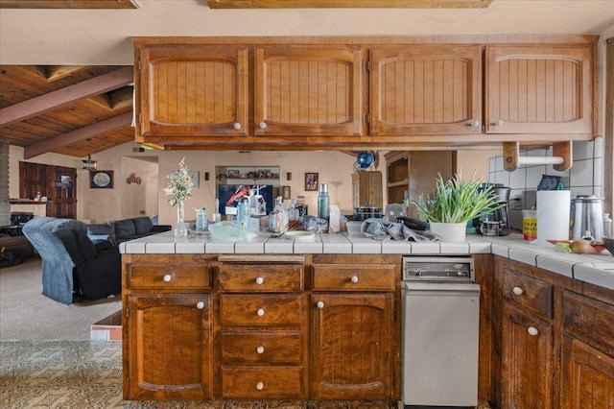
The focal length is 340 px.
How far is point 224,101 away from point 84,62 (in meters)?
1.10

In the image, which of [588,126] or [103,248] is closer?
[588,126]

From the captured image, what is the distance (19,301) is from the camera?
12.2 feet

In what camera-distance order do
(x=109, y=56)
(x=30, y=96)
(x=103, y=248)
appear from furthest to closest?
(x=30, y=96) → (x=103, y=248) → (x=109, y=56)

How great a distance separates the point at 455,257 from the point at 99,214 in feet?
31.6

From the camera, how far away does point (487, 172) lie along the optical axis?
2.76 m

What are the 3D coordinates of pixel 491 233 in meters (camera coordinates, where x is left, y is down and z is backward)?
(-1.08, 0.17, -1.97)

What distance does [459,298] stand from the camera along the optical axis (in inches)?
62.6

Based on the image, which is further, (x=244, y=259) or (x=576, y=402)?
(x=244, y=259)

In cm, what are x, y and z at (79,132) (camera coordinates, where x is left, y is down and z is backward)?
(474, -151, -701)

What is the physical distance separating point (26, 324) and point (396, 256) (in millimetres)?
3389

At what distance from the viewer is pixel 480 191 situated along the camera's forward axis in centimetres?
205

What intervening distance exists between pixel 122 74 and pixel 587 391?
5.43 m

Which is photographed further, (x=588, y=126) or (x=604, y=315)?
(x=588, y=126)

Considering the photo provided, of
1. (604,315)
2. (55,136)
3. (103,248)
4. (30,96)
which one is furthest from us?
(55,136)

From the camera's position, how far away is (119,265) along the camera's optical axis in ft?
13.0

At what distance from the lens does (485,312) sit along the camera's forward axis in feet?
5.39

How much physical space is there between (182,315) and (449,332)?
1.28m

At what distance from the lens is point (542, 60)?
6.07 feet

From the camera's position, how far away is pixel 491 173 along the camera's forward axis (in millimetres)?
2564

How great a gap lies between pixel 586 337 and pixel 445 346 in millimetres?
584

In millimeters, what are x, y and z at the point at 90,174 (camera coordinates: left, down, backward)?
(5744, -802, -8945)

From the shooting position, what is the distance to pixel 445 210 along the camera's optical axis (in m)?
1.81
